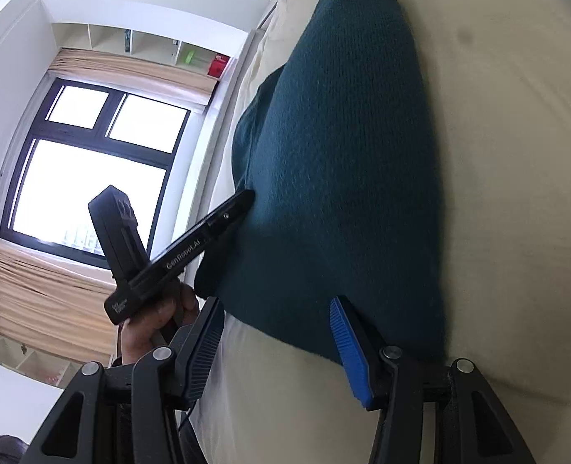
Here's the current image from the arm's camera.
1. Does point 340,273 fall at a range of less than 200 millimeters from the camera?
Yep.
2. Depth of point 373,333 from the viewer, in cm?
Approx. 9.3 centimeters.
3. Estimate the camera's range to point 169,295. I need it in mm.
Approx. 209 millimeters.
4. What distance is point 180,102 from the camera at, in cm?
Approx. 184.2 centimeters.
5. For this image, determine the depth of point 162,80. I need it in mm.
Approx. 1672 millimeters.
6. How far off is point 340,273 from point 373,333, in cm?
Approx. 3.4 centimeters.
